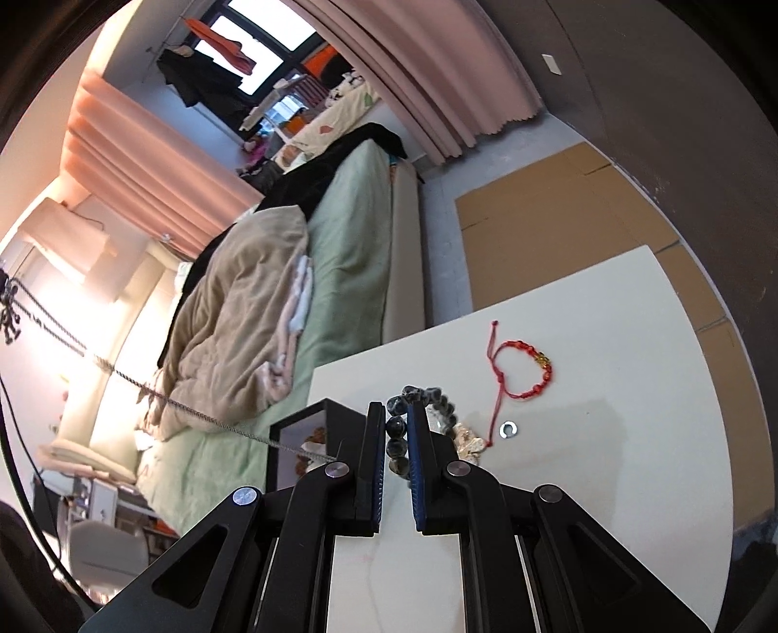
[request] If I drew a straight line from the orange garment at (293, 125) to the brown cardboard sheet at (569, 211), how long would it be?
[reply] 67.7 in.
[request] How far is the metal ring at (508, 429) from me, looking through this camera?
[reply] 8.4 in.
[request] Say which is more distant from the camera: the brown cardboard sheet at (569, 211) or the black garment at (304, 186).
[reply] The black garment.
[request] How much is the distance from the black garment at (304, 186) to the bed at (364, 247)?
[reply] 20.7 in.
